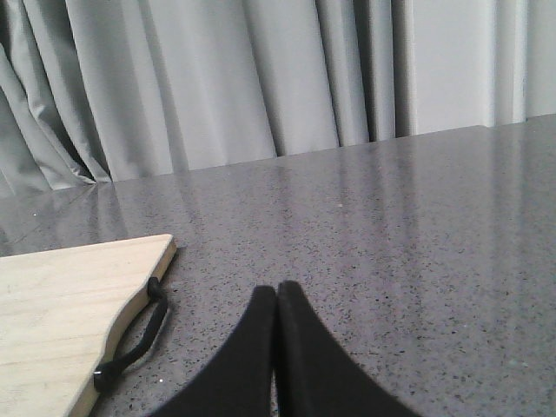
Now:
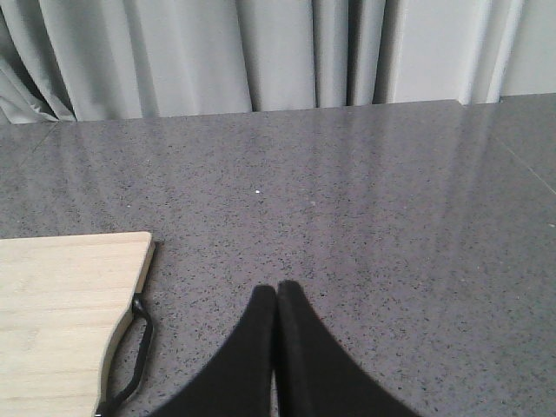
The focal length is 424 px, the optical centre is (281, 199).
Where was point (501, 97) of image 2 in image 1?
[527, 118]
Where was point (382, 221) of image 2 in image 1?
[416, 209]
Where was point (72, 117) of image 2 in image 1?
[108, 178]
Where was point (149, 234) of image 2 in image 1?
[171, 236]
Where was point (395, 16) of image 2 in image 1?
[405, 52]
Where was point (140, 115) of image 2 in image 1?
[171, 171]
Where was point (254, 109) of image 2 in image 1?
[278, 154]
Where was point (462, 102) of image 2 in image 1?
[488, 125]
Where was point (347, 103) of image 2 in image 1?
[370, 140]
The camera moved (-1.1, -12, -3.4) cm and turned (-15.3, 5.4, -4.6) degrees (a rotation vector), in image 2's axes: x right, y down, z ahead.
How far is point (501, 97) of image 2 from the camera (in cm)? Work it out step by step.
Match in image 1: (527, 118)
Lens distortion: small
With the camera's turn undone = (527, 118) rotated by (15.3, -5.4, 4.6) degrees = (504, 19)
Parallax in y = 19 − 97 = -78 px
Pixels from centre = 19 − 199 = -180 px
Depth = (focal length × move down − pixels from centre × move ahead) ÷ parallax = (424 × (-12) − (-180) × (-3.4)) ÷ (-78) = (-5088 − 612) ÷ (-78) = -5700 ÷ (-78) = 73.1 cm
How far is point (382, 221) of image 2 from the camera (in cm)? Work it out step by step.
Match in image 1: (416, 209)
Lens distortion: small
With the camera's turn undone = (416, 209) rotated by (15.3, -5.4, 4.6) degrees = (379, 104)
Parallax in y = 104 − 221 = -117 px
Pixels from centre = 104 − 199 = -95 px
Depth = (focal length × move down − pixels from centre × move ahead) ÷ parallax = (424 × (-12) − (-95) × (-3.4)) ÷ (-117) = (-5088 − 323) ÷ (-117) = -5411 ÷ (-117) = 46.2 cm
